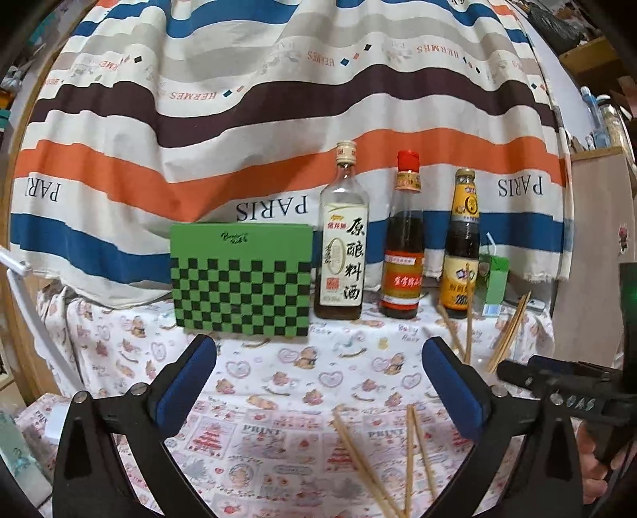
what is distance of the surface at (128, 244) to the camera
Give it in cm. It's roughly 28.8 cm from the lens.
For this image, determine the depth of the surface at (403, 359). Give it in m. Looks like 0.328 m.
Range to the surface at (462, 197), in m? That's 0.325 m.
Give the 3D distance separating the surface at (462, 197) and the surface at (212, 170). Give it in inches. Close to 14.9 in.
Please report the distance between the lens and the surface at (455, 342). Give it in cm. I'd say 32.0 cm.
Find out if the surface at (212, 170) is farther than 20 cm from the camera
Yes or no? Yes
